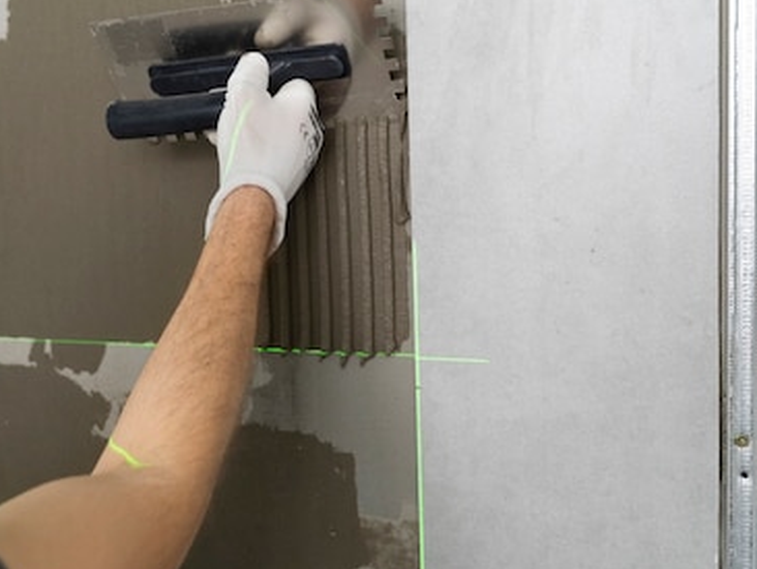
Q: What is the true 3D distance from the white work glove at (265, 139) to point (718, 77)? In inches, please.
A: 13.9 inches
Q: depth from camera for point (662, 83)
In inches, please.
A: About 33.3 inches from the camera.
Q: Along the viewing direction, how far away is the white work glove at (265, 139)? In inches, please.
A: Approximately 35.6 inches.
Q: how far is it point (662, 83) to point (559, 545)
In inches, please.
A: About 14.8 inches.
Q: How far from the camera would you say point (718, 77) is? In inches, please.
A: I'd estimate 32.8 inches.
Q: depth from camera for point (638, 100)
In inches, please.
A: 33.6 inches.
Q: What is the depth value of point (559, 545)? In inches, please.
A: Roughly 35.2 inches from the viewpoint.
